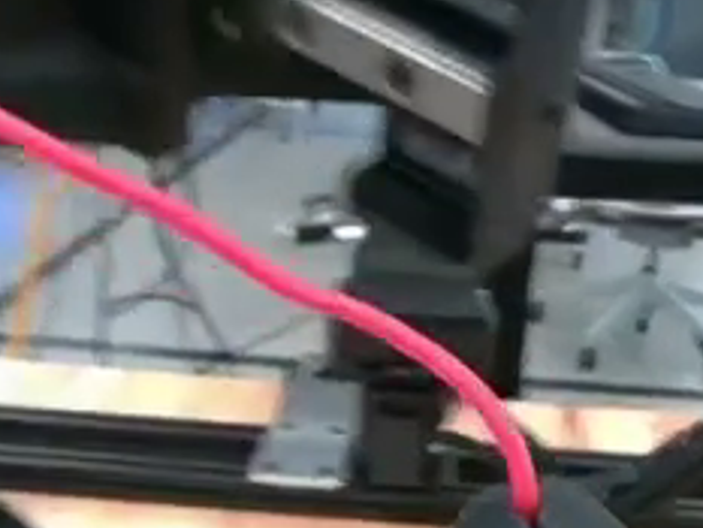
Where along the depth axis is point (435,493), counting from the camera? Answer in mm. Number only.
566
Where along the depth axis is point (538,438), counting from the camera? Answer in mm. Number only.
637
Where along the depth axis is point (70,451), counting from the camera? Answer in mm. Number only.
600
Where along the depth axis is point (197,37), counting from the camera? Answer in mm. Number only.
162
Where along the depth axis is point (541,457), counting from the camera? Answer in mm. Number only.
595
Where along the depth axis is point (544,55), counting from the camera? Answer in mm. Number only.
131
